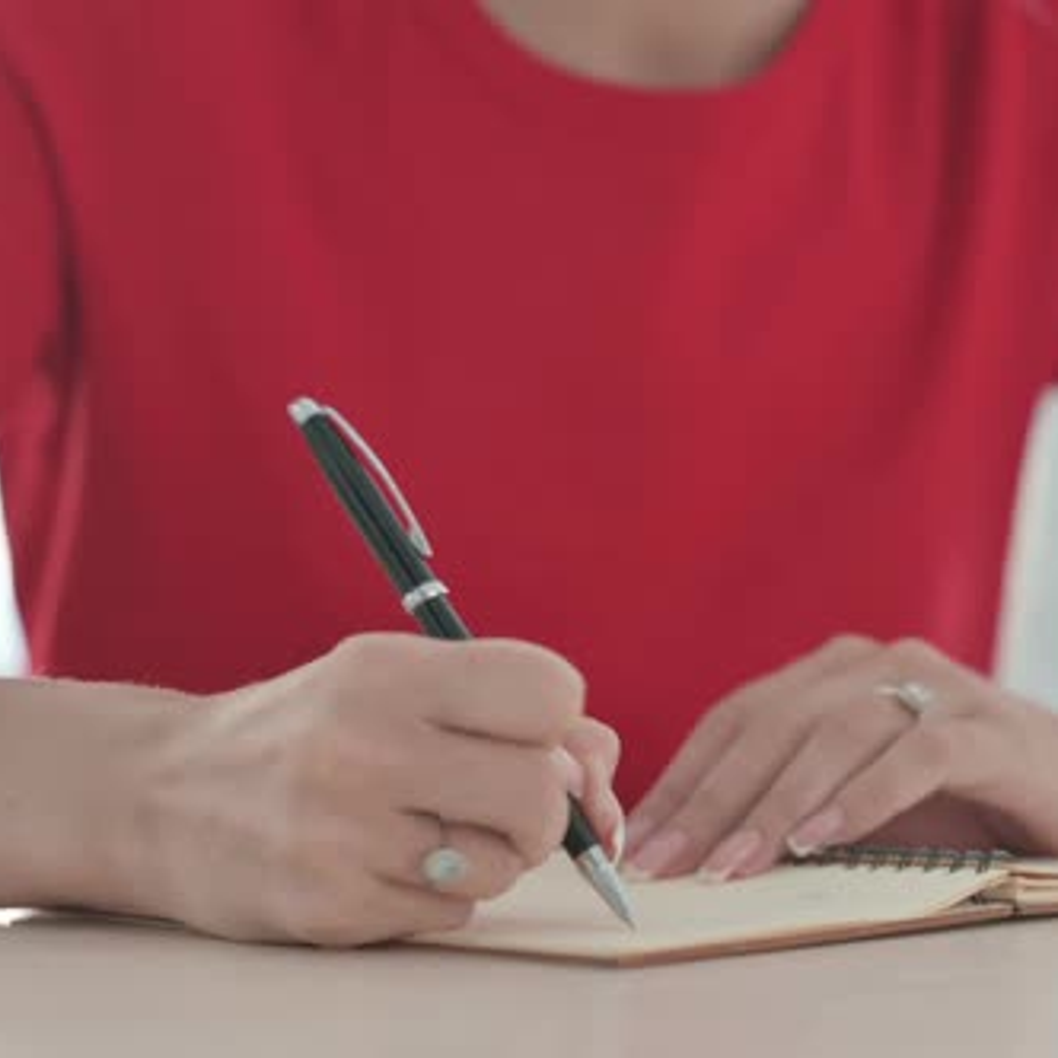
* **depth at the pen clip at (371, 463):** 83.3 centimetres
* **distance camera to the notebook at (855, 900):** 82.0 centimetres
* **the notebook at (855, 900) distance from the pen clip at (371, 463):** 13.7 centimetres
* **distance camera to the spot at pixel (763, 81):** 112.3 centimetres
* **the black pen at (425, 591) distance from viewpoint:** 81.3 centimetres
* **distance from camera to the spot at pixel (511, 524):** 108.0 centimetres
